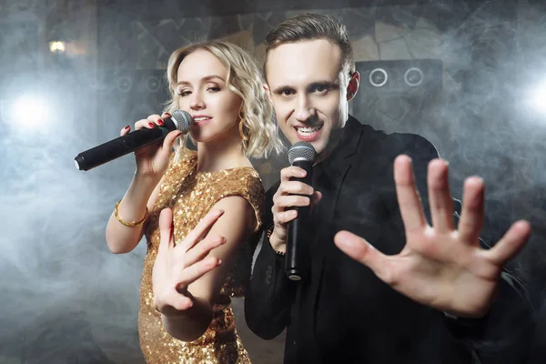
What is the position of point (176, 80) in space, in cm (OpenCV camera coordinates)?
(-26, -28, 139)

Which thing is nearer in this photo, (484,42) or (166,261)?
(166,261)

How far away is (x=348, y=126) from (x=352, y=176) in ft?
0.42

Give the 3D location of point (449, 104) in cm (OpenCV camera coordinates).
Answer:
(54, -24, 155)

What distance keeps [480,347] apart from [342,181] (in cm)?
47

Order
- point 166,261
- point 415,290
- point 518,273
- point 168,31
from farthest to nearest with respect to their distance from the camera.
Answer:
point 168,31 → point 518,273 → point 166,261 → point 415,290

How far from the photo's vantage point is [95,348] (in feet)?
6.26

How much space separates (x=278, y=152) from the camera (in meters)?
1.39

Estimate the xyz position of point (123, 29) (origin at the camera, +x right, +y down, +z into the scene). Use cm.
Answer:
(-54, -55, 183)

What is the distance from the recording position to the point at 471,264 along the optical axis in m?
0.80

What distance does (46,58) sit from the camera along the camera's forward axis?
193cm

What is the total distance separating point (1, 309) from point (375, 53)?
5.73ft

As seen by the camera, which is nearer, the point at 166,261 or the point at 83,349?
the point at 166,261

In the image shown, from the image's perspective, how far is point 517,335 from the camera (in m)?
0.99

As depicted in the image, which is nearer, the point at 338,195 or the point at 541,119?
the point at 338,195

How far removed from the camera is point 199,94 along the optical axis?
4.28ft

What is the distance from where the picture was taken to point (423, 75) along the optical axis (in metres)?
1.58

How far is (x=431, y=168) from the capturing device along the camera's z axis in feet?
2.37

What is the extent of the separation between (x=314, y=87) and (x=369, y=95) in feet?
1.15

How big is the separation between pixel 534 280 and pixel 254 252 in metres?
0.86

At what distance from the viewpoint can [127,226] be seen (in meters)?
1.37

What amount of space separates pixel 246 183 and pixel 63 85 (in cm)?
100

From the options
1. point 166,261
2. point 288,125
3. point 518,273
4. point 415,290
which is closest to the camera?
point 415,290
